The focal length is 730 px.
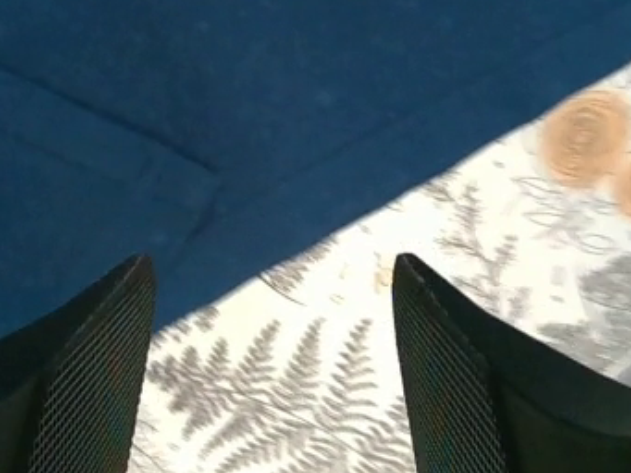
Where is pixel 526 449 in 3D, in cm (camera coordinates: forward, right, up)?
(7.4, 2.1, -2.1)

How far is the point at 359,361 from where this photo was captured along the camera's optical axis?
0.300m

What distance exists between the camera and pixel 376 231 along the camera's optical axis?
0.276 metres

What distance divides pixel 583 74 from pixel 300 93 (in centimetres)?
10.9

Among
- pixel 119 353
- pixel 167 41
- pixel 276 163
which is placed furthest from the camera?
pixel 276 163

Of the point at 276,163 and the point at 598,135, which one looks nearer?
the point at 276,163

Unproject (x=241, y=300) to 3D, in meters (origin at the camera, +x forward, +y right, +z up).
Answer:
(0.272, -0.028, -0.023)

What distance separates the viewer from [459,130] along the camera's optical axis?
26.5 centimetres

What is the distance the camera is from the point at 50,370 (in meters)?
0.087

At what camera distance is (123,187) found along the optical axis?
0.772 ft

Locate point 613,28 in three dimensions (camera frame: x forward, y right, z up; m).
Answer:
(0.265, 0.109, 0.076)

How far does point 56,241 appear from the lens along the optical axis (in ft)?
0.779

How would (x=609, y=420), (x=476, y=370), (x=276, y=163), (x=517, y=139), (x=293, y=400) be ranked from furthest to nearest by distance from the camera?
(x=293, y=400) > (x=517, y=139) > (x=276, y=163) > (x=476, y=370) > (x=609, y=420)

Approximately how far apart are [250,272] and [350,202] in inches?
1.74

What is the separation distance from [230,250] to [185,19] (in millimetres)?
83

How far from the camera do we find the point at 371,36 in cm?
23.9

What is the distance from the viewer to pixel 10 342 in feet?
0.317

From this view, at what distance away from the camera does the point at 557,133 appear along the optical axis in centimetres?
28.0

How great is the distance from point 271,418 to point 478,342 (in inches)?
8.38

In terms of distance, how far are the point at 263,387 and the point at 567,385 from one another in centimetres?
21.7

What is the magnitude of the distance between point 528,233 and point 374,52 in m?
0.104

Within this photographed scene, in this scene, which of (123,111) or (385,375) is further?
(385,375)

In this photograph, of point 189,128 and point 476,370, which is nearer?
point 476,370
